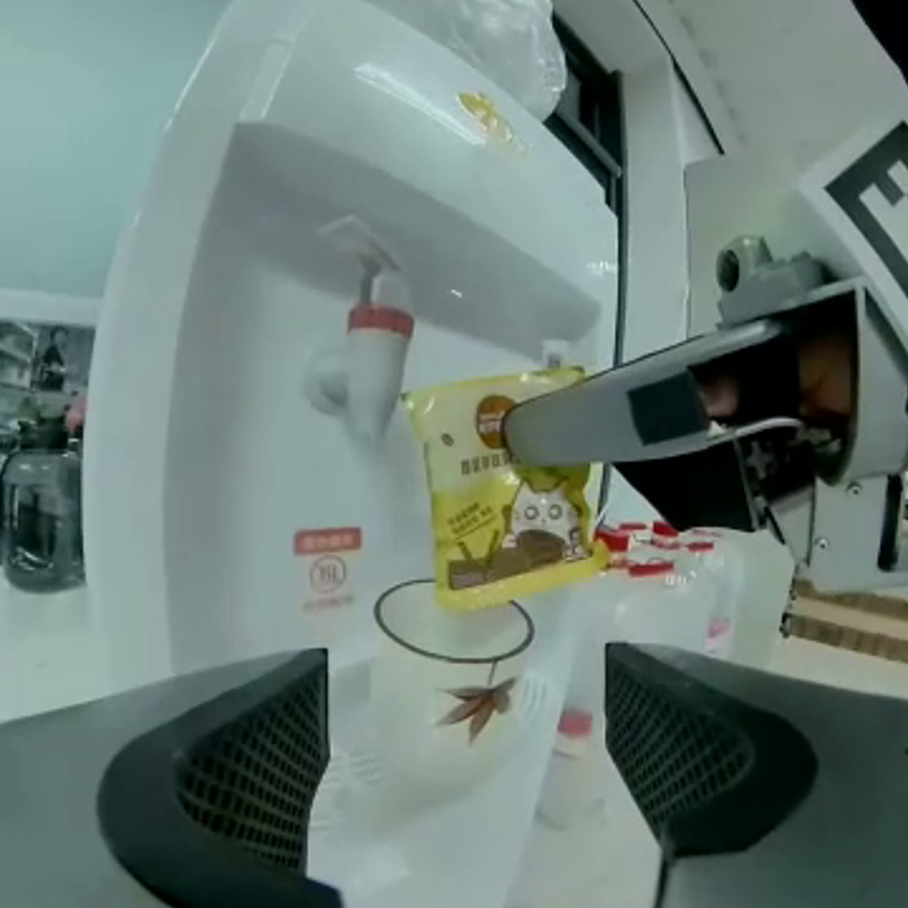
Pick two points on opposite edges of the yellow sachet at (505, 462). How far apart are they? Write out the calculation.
True span ≈ 10.1 cm
Edge pixels: (492, 377), (527, 593)
Span in the image = √((527 − 492)² + (593 − 377)²) = 219 px
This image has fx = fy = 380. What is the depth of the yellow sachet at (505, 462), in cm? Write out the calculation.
Distance from the camera = focal length × true span / span in the image = 380 × 10.1 / 219 = 17.5 cm
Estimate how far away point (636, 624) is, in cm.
61.9
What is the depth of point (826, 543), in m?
0.110
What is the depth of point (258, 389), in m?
0.150
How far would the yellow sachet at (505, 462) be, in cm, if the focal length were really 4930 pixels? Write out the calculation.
Distance from the camera = focal length × true span / span in the image = 4930 × 10.1 / 219 = 227.4 cm
